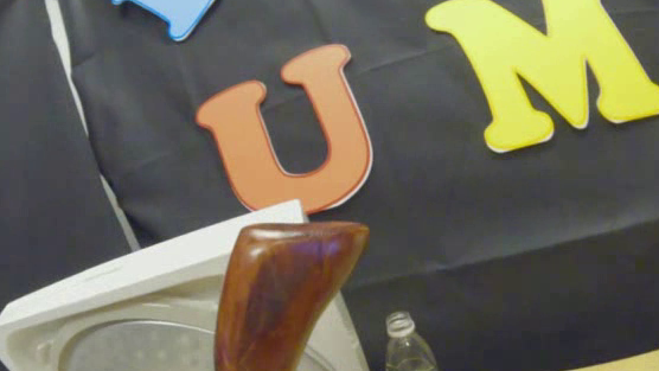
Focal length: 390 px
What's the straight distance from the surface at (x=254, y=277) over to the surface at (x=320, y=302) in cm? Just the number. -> 1.6
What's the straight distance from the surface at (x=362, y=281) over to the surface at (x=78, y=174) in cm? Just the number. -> 61.3
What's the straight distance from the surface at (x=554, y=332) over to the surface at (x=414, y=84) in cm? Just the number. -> 50.5
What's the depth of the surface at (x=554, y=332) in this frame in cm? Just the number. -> 51.0
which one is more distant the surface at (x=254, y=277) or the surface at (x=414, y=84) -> surface at (x=414, y=84)
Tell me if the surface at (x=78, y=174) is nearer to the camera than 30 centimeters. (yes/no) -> No.
